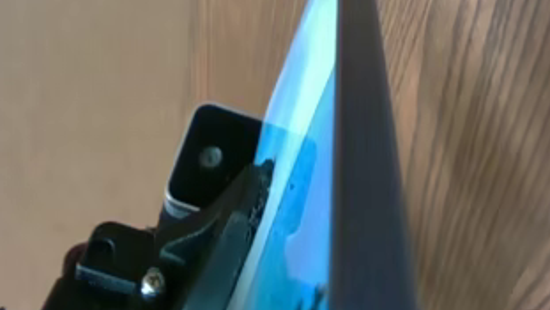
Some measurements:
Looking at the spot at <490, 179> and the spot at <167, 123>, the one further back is the spot at <167, 123>.
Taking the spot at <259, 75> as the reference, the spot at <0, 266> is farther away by 9.8 cm.
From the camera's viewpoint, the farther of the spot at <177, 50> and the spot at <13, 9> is the spot at <177, 50>.
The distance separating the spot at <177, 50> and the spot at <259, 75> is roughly 11.7 cm.
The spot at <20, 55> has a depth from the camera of 46.7 cm.
